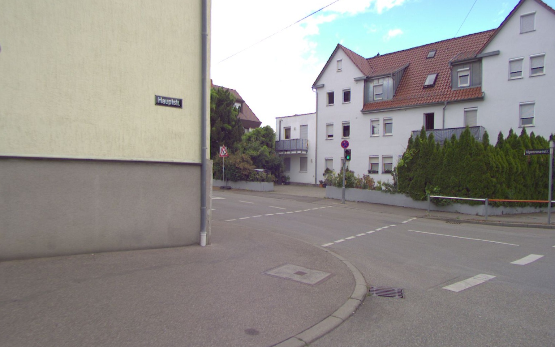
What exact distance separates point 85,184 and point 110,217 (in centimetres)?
68

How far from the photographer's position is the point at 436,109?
87.5 feet

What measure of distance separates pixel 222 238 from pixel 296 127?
28182 millimetres

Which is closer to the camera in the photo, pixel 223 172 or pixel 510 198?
pixel 510 198

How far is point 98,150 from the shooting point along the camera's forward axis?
234 inches

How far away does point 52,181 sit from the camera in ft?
18.0

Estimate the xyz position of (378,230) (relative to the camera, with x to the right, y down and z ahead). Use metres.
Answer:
(3.03, 1.65, 10.93)

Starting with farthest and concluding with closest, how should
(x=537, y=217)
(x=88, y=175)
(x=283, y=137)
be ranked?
(x=283, y=137) > (x=537, y=217) > (x=88, y=175)

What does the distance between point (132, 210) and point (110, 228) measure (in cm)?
47

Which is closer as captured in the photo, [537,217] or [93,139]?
[93,139]

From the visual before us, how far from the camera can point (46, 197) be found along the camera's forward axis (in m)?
5.43

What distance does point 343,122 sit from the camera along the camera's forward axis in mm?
31735

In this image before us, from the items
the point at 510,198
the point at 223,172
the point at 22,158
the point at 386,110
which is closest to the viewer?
the point at 22,158

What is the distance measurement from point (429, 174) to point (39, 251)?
616 inches

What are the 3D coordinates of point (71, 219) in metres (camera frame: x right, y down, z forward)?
(-3.33, 0.71, 5.64)

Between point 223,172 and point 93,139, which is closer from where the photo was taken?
point 93,139

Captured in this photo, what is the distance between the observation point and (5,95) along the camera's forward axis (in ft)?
16.9

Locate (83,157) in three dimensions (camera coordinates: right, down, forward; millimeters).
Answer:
(-3174, -251, 5746)

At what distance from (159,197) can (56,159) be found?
178 centimetres

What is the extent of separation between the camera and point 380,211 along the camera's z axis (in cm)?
1604

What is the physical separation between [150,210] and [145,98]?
1.96 meters

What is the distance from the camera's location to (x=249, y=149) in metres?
31.4

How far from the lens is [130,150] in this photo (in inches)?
247
